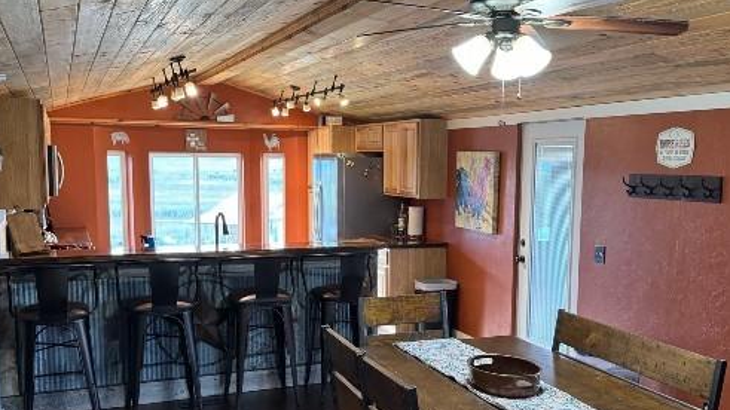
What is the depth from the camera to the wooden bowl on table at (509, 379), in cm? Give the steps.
Opposite edges: (469, 373), (541, 381)
Physical span parallel to the image plane: about 26.1 cm
Span in the image = sqrt((541 - 469)^2 + (381 - 373)^2) = 72 px
Focal length: about 750 px
Depth = focal length * physical span / span in the image = 750 * 26.1 / 72 = 271.9 cm
